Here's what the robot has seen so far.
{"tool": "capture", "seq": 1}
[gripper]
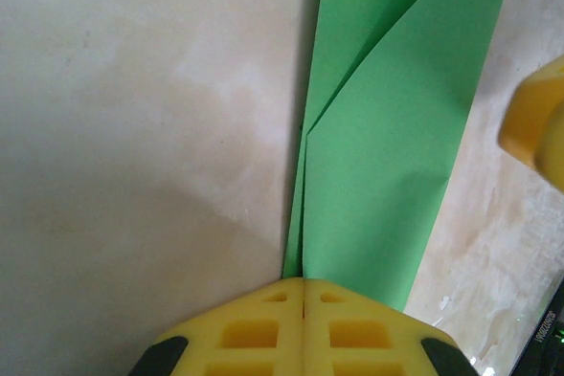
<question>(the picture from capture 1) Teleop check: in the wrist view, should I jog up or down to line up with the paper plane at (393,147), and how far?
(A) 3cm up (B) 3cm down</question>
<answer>A</answer>
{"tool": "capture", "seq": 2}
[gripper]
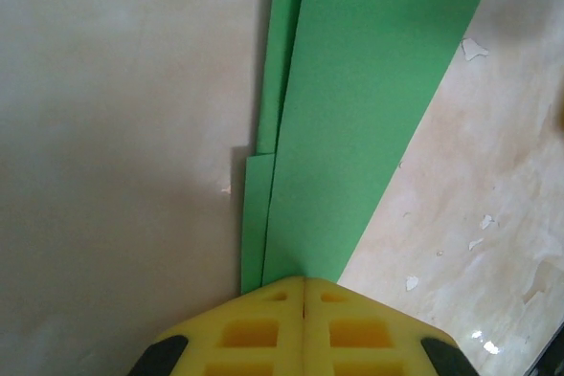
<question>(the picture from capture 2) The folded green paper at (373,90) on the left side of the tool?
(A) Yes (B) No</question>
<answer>B</answer>
